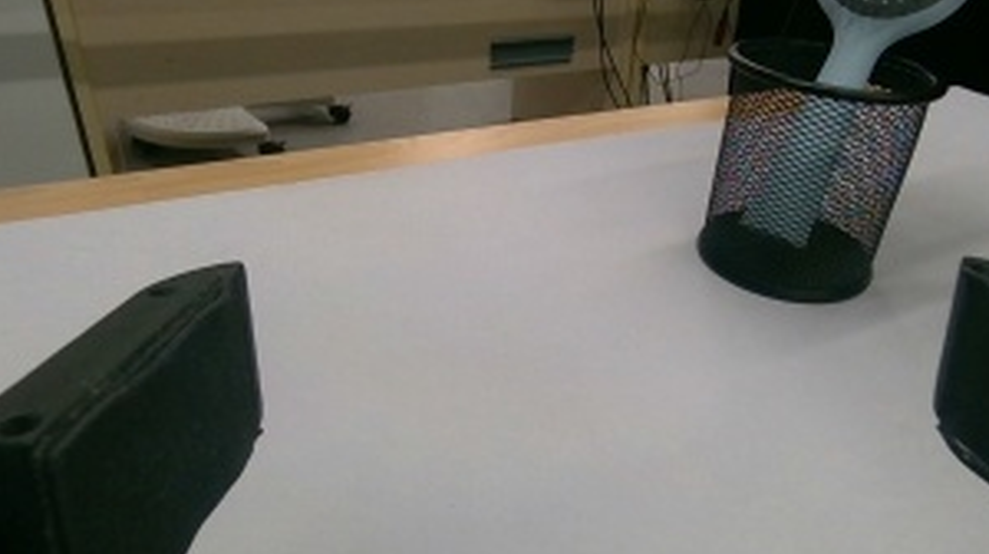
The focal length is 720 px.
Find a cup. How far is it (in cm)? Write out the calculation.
Position in the image: (819, 140)
Endpoints: (719, 157), (898, 187)
Apparent size = sqrt((898 - 719)^2 + (187 - 157)^2) = 181 px
Real size: about 7.5 cm
Distance = focal length * real size / apparent size = 720 * 7.5 / 181 = 29.8 cm
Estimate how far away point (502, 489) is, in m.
0.219
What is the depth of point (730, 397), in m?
0.261
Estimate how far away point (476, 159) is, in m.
0.443
